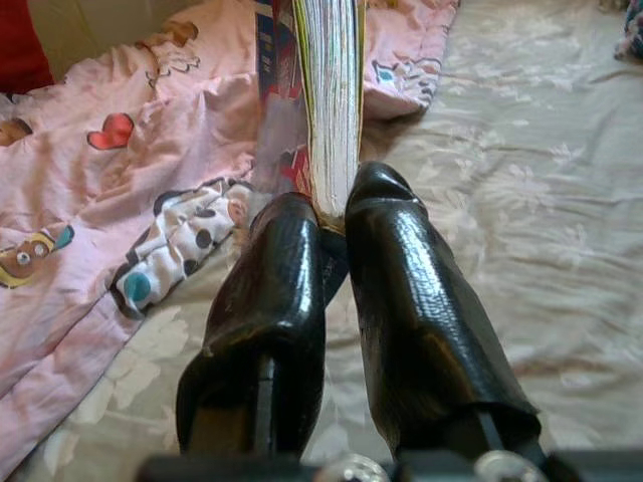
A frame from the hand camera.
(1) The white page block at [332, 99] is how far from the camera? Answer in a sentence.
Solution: Looking through the camera, the white page block at [332, 99] is about 8.9 cm away.
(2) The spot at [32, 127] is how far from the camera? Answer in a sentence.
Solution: Looking through the camera, the spot at [32, 127] is about 60.5 cm away.
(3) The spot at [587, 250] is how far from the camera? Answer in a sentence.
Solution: Looking through the camera, the spot at [587, 250] is about 42.0 cm away.
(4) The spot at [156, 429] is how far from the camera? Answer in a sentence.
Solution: Looking through the camera, the spot at [156, 429] is about 31.0 cm away.
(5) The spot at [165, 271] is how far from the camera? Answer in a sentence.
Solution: Looking through the camera, the spot at [165, 271] is about 40.1 cm away.
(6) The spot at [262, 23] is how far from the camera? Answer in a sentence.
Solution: Looking through the camera, the spot at [262, 23] is about 16.5 cm away.
